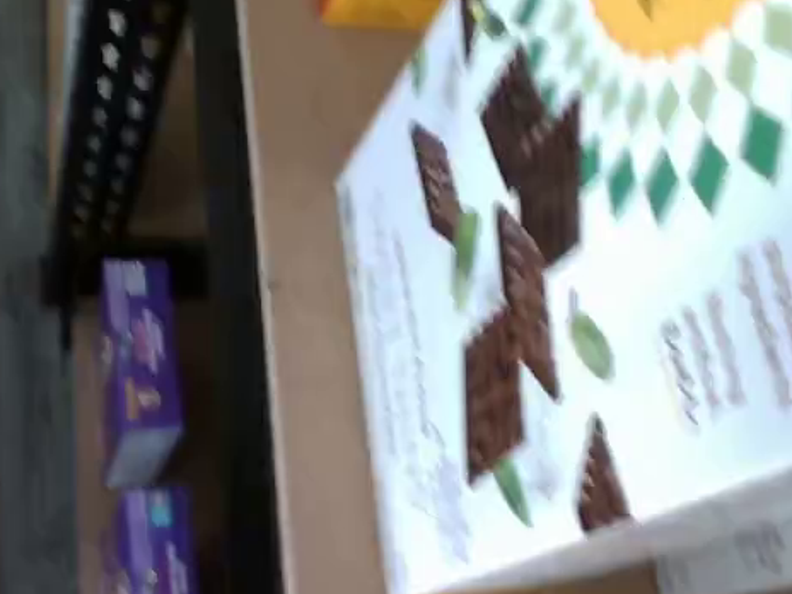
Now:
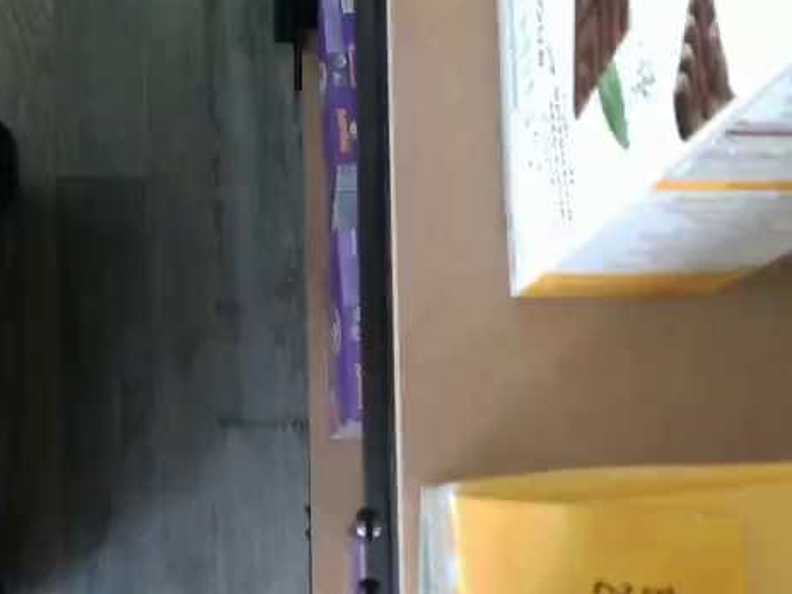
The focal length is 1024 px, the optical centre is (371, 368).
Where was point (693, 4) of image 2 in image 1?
[591, 450]
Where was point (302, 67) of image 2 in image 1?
[72, 328]
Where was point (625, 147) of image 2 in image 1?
[528, 526]
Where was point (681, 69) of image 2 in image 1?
[582, 489]
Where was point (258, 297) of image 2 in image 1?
[23, 558]
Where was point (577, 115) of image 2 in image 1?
[470, 485]
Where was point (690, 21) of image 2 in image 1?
[589, 460]
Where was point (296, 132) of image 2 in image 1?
[62, 390]
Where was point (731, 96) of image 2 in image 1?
[628, 518]
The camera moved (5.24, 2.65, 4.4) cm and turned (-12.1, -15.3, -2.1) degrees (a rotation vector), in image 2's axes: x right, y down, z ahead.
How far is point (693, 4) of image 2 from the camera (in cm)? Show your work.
Match in image 1: (591, 450)
Lens distortion: small
Corrected for the turn = (591, 450) rotated by (12.1, 15.3, 2.1) degrees = (906, 243)
Disparity in y = 243 − 4 = 239 px
Pixels from centre = 243 − 368 = -125 px
Depth = (focal length × move down − pixels from centre × move ahead) ÷ disparity = (1024 × 2.65 − (-125) × 4.4) ÷ 239 = (2713.6 − (-550)) ÷ 239 = 3263.6 ÷ 239 = 13.7 cm
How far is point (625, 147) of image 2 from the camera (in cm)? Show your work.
Match in image 1: (528, 526)
Lens distortion: small
Corrected for the turn = (528, 526) rotated by (12.1, 15.3, 2.1) degrees = (822, 322)
Disparity in x = 822 − 625 = 197 px
Pixels from centre = 822 − 371 = 451 px
Depth = (focal length × move right − pixels from centre × move ahead) ÷ disparity = (1024 × 5.24 − 451 × 4.4) ÷ 197 = (5365.76 − 1984.4) ÷ 197 = 3381.36 ÷ 197 = 17.2 cm
